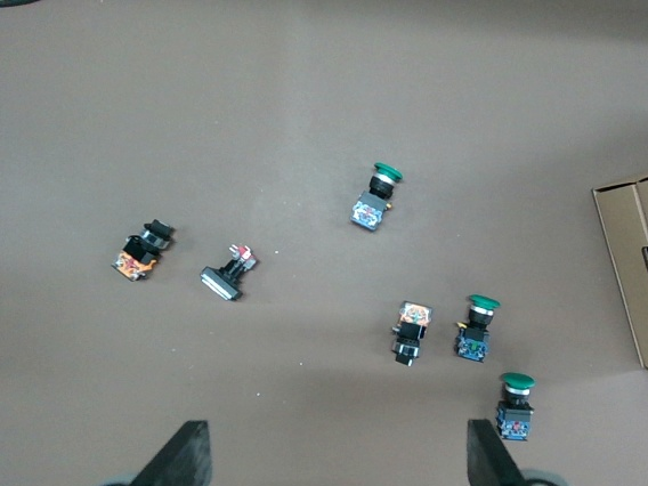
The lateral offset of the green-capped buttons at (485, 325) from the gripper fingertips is 6.3 inches right.
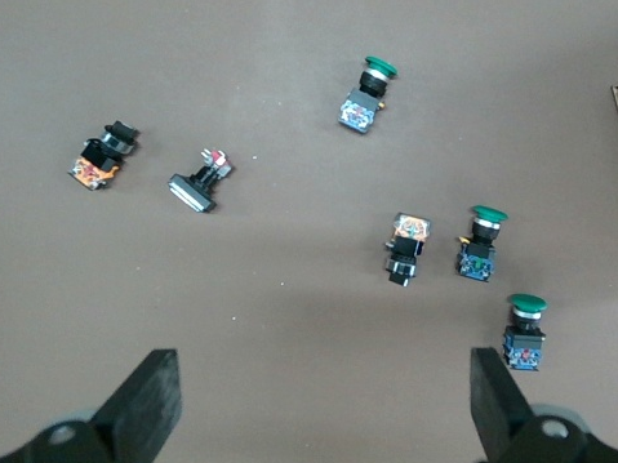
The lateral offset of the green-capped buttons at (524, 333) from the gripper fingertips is 7.7 inches right.
